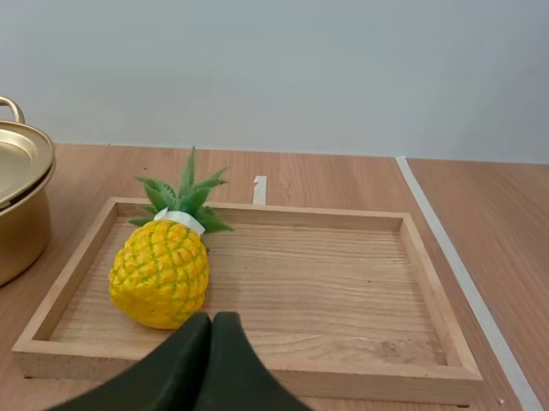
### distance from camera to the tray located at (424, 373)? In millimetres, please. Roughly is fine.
221

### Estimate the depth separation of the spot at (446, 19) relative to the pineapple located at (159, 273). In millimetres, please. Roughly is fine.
180

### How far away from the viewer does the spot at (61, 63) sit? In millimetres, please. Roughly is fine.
434

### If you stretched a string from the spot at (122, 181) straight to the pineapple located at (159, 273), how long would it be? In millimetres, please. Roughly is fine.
221

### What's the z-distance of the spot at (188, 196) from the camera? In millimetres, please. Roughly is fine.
289

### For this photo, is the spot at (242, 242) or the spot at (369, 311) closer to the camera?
spot at (369, 311)

